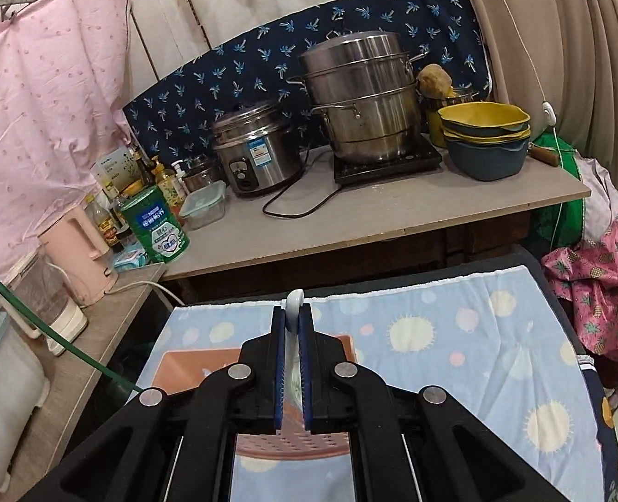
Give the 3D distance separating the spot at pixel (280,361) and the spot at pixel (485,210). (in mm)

That's roughly 537 millimetres.

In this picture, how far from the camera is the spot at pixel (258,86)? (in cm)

88.5 centimetres or so.

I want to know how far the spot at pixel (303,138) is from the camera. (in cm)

103.0 centimetres.

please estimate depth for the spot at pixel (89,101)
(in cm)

Around 72.9 centimetres.

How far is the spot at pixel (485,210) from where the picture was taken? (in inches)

Roughly 18.6 inches.

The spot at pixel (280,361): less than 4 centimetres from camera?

no

